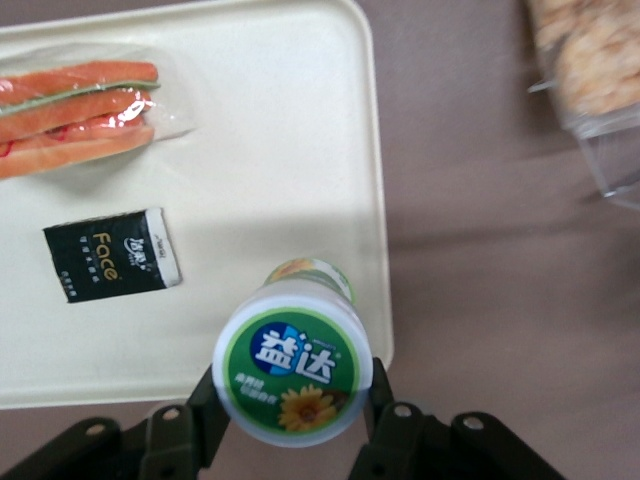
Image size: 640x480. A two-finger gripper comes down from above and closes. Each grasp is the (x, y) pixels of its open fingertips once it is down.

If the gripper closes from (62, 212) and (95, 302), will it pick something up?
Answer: Yes

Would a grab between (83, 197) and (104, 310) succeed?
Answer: No

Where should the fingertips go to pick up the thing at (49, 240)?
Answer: [[53, 214], [177, 226]]

